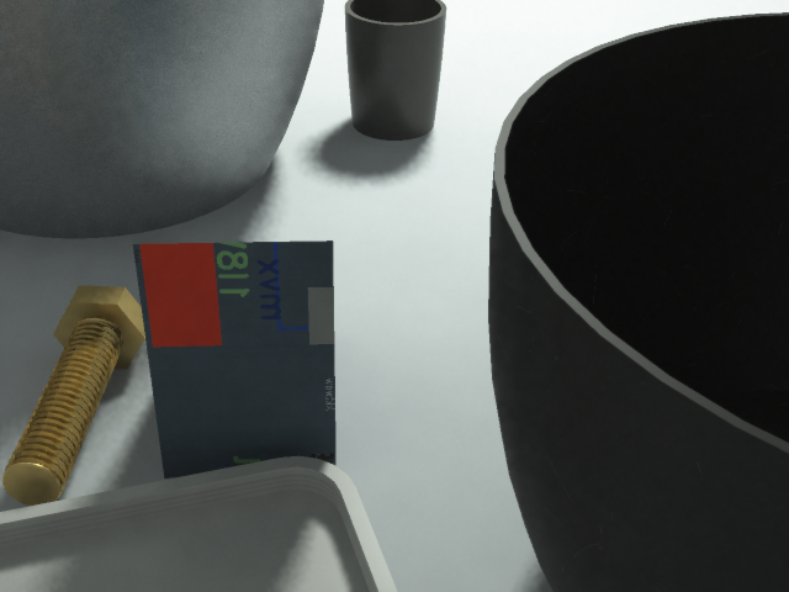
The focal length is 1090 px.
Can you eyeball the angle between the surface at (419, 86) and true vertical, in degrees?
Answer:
about 4°
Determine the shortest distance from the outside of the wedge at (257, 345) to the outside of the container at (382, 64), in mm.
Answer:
about 183 mm
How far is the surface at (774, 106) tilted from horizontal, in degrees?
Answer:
about 87°
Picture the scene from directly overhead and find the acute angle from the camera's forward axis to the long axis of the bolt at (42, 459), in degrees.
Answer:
about 2°
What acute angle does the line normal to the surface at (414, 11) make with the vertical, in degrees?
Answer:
about 88°
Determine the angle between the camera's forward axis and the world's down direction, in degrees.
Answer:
about 56°
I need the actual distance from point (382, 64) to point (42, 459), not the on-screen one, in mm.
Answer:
about 303 mm
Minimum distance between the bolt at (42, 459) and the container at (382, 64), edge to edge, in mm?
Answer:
about 213 mm
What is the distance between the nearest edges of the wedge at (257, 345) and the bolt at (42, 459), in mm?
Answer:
about 11 mm
